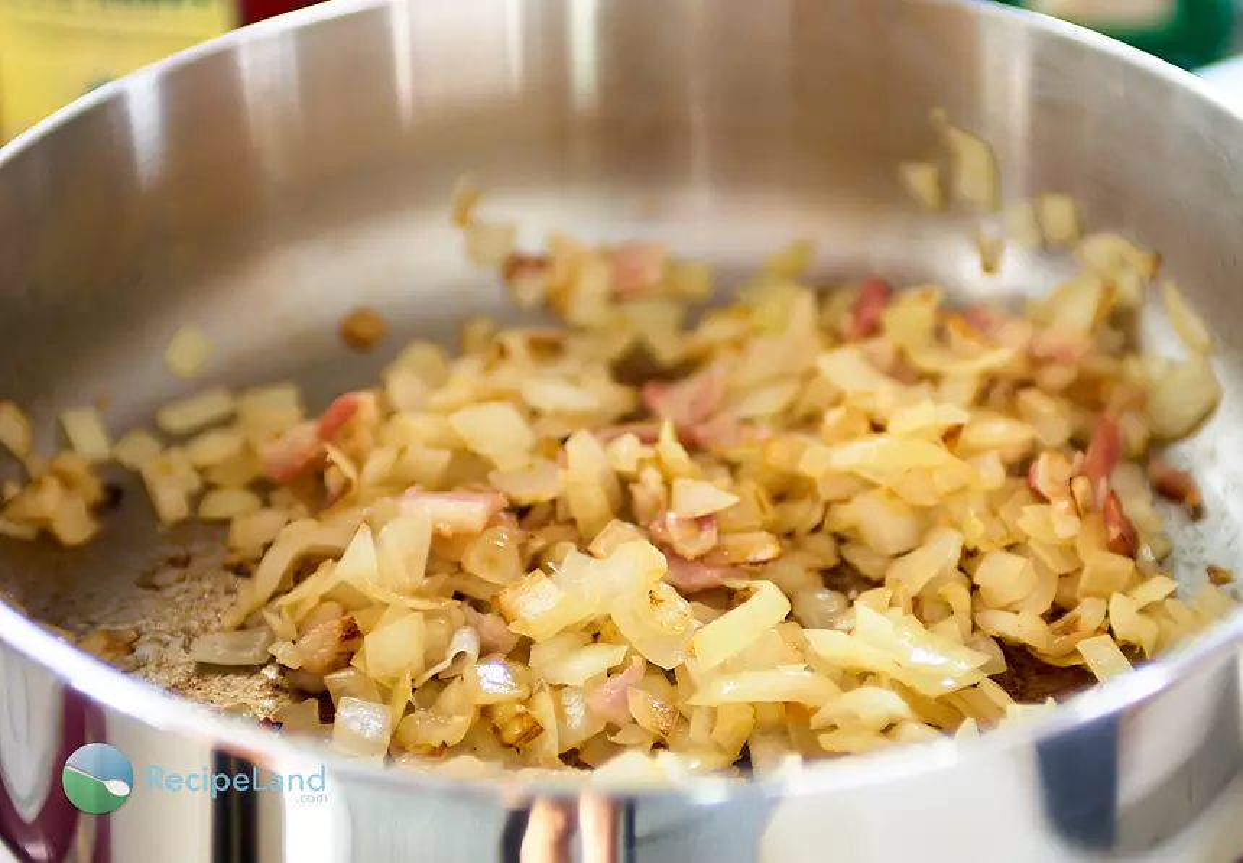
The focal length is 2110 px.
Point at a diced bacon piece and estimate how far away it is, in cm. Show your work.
Position in the image: (457, 509)
Opposite edges: (403, 503), (499, 512)
Size in pixels = sqrt((499 - 403)^2 + (512 - 503)^2) = 96 px
Actual size: about 1.9 cm
Distance from the camera = focal length * actual size / size in pixels = 2110 * 1.9 / 96 = 41.8 cm
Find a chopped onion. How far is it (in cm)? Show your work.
Position in the image: (766, 688)
Opposite edges: (691, 696), (837, 685)
Size in pixels = sqrt((837 - 691)^2 + (696 - 685)^2) = 146 px
Actual size: about 2.5 cm
Distance from the camera = focal length * actual size / size in pixels = 2110 * 2.5 / 146 = 36.1 cm
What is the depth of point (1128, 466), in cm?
44.1
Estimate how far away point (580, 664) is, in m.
0.376
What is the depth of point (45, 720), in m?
0.308
